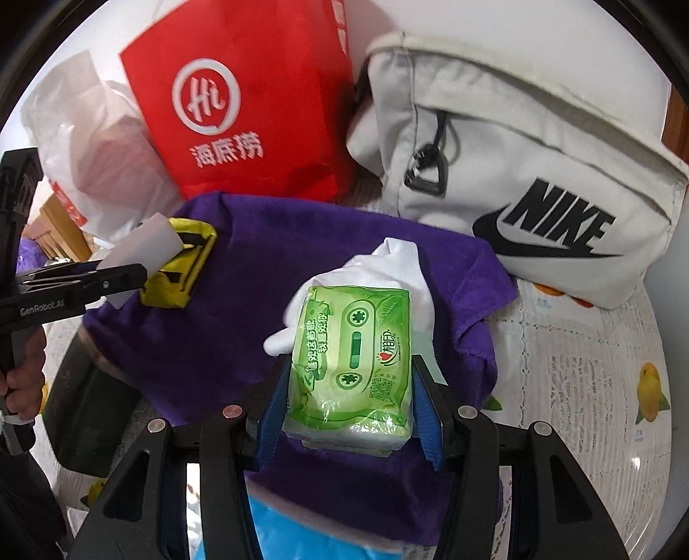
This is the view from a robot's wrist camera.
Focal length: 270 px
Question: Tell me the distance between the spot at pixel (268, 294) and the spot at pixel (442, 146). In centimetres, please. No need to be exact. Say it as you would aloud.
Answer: Eighteen centimetres.

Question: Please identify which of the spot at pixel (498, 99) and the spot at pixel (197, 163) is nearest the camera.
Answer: The spot at pixel (498, 99).

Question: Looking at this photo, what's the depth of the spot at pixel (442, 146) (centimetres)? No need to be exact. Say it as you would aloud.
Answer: Sixteen centimetres.

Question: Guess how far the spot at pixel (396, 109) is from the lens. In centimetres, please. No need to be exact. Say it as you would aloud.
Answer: Seventeen centimetres.

